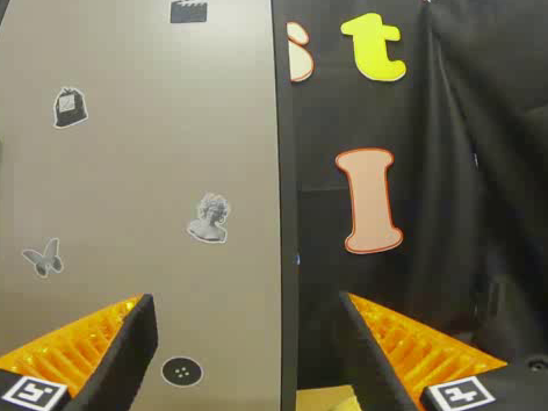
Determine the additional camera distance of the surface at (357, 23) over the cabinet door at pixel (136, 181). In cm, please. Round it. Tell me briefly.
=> By about 75 cm.
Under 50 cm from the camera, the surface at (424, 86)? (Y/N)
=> N
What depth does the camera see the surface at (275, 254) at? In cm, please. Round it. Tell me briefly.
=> Roughly 35 cm from the viewpoint.
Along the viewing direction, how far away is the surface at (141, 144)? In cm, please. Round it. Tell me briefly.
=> Somewhere near 35 cm.
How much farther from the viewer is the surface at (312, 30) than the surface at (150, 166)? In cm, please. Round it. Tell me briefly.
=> 73 cm more distance.
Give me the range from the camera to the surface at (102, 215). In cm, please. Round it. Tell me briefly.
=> About 34 cm from the camera.
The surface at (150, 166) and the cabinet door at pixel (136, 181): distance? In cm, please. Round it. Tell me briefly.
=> Straight line: 2 cm.
